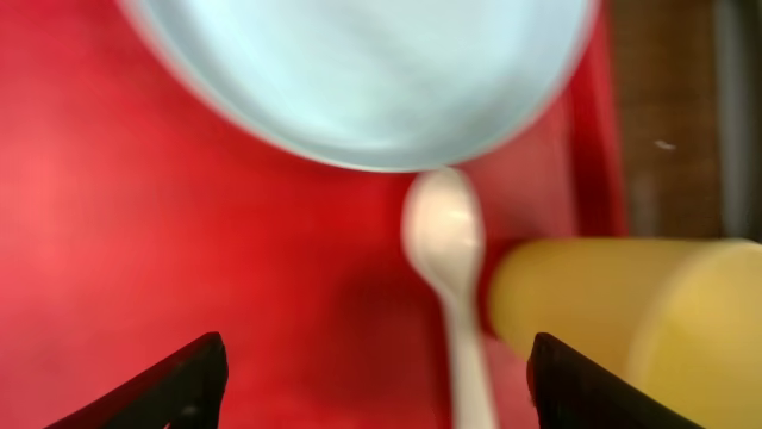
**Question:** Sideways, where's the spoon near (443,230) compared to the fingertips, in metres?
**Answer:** 0.027 metres to the right

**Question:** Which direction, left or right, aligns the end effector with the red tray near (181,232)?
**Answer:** left

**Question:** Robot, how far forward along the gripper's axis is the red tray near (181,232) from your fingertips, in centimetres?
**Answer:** around 5.4 centimetres

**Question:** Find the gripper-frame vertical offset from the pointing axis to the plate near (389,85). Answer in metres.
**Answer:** 0.050 metres up

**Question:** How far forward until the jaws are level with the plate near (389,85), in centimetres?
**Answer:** around 9.6 centimetres

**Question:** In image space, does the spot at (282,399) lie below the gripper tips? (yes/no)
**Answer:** yes

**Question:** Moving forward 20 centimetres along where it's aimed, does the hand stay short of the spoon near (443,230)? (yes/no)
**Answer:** no

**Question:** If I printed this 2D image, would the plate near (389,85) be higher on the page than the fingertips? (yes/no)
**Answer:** yes

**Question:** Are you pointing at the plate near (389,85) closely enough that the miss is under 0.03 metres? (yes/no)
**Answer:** no

